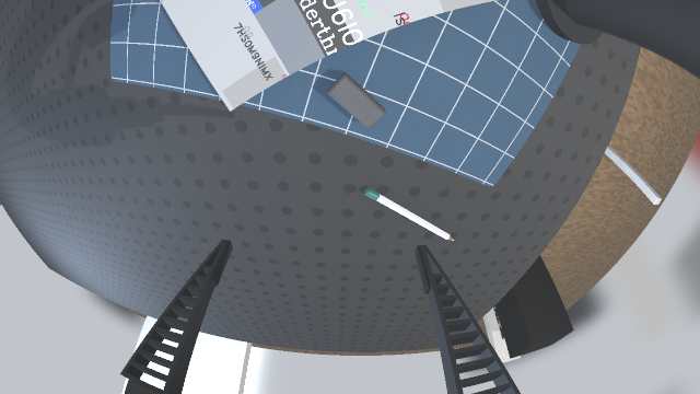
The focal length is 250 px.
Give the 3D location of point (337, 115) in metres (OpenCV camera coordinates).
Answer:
(-0.011, -0.070, 0.207)

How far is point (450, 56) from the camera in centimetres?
17.0

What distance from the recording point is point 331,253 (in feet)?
1.079

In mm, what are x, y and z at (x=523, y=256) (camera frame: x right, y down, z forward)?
(293, 101, 348)

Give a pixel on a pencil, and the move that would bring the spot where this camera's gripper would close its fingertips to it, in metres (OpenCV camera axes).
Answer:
(406, 212), offset (0.074, -0.005, 0.162)

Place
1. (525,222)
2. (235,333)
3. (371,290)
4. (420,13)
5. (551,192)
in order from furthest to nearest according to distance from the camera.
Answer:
(235,333) → (371,290) → (525,222) → (551,192) → (420,13)

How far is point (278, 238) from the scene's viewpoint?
311mm

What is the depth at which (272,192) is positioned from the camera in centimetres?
26.3

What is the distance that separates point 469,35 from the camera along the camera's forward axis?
157 mm

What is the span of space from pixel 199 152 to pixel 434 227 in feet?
0.912

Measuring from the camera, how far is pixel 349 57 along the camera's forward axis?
17.5cm

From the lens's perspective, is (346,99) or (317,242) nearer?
(346,99)

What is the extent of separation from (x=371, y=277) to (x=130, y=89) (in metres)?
0.400

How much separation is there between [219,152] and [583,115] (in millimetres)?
402

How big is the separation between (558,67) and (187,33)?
329 millimetres

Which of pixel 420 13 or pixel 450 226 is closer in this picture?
pixel 420 13

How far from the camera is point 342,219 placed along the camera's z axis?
288 mm

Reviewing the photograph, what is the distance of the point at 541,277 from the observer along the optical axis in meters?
1.549

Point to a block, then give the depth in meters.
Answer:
(356, 101), 0.183 meters
